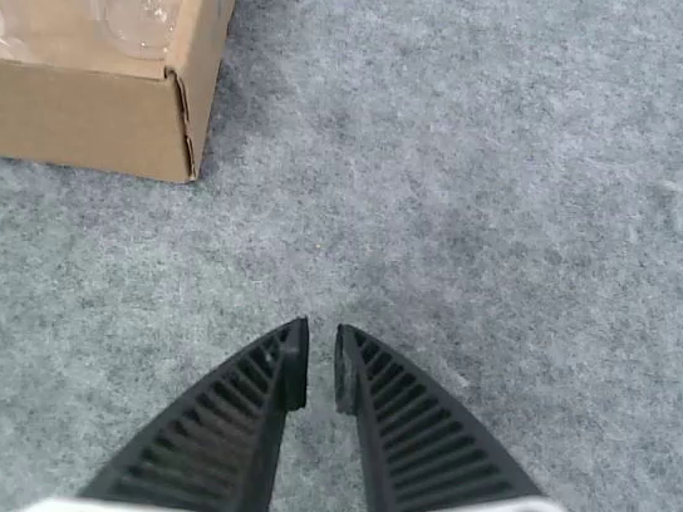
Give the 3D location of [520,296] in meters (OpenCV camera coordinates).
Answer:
(0.060, 0.014, 0.188)

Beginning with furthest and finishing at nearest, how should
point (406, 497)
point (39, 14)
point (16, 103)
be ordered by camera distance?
1. point (39, 14)
2. point (16, 103)
3. point (406, 497)

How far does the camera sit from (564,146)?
0.211 meters

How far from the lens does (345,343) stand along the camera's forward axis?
0.125 m

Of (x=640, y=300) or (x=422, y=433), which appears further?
(x=640, y=300)

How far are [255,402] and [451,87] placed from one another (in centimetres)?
15.0

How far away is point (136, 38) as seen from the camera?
18.7 cm

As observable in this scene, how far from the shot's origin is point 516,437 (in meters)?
0.172

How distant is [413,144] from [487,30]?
0.065m

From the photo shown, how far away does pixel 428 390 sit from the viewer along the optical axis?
0.350 ft

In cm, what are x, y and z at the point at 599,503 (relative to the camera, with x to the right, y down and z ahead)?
(7.7, 7.4, 16.9)

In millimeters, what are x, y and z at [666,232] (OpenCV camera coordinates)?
(120, -9, 205)

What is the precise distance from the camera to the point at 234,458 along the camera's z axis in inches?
3.56

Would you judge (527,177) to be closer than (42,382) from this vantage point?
No

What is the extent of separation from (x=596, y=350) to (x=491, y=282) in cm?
4.1

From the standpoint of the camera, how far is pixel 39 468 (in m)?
0.152

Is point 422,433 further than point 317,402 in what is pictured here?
No

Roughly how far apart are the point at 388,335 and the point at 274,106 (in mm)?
90

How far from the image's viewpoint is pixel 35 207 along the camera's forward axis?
0.579 ft

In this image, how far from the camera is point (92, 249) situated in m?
0.175

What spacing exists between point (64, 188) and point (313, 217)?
7.7 cm

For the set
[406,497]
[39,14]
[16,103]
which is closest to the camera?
[406,497]

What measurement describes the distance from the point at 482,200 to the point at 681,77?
0.113 m
